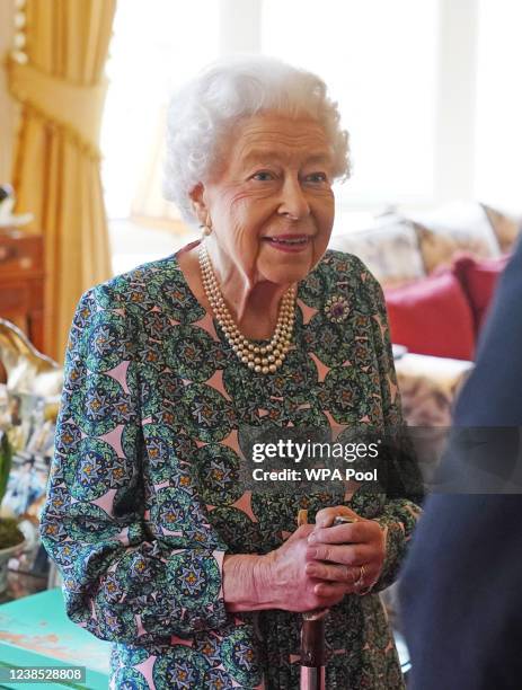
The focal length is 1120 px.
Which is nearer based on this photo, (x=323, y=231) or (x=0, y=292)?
(x=323, y=231)

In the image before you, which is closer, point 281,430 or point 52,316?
point 281,430

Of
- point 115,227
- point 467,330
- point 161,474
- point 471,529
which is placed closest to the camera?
point 471,529

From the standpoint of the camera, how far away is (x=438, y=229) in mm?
4555

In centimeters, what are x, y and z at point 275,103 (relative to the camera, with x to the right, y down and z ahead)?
(2, -30, 140)

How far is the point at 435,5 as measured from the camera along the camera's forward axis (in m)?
6.00

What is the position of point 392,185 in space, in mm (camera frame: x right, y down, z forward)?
(706, -854, 5980)

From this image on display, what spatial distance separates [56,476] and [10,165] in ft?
10.9

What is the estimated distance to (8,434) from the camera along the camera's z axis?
2.02 metres

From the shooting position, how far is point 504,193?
629cm

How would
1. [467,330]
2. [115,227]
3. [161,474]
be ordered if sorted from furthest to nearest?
[115,227], [467,330], [161,474]

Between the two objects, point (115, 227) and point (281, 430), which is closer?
point (281, 430)

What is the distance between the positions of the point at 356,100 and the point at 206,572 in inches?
185

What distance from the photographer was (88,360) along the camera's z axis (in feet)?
4.46

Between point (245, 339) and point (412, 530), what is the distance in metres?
0.32

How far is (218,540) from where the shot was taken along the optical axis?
1.33 meters

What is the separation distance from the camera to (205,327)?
143cm

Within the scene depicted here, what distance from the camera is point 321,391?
1.44 meters

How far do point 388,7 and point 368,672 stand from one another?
16.2 ft

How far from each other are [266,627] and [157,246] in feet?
12.9

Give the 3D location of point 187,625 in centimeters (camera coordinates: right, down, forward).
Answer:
(-9, 33, 132)

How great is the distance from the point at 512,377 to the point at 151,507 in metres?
0.89

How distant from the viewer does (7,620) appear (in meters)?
1.75
